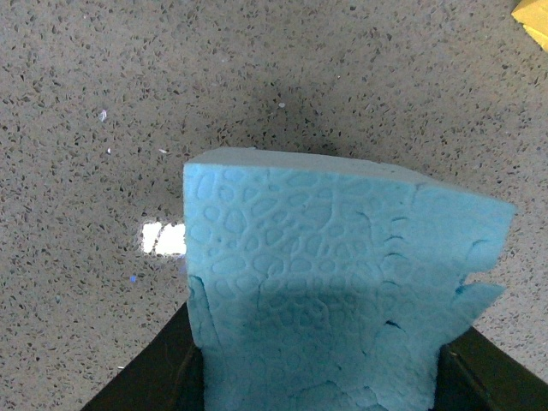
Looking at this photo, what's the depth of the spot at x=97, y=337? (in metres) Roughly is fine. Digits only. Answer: 0.19
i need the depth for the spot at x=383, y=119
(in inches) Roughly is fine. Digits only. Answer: 7
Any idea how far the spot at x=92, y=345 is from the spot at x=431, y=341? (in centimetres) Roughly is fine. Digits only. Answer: 18
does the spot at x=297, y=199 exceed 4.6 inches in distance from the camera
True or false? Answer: False.
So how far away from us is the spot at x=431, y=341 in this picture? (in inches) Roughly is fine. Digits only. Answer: 3
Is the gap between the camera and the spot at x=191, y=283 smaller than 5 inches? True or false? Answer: True.
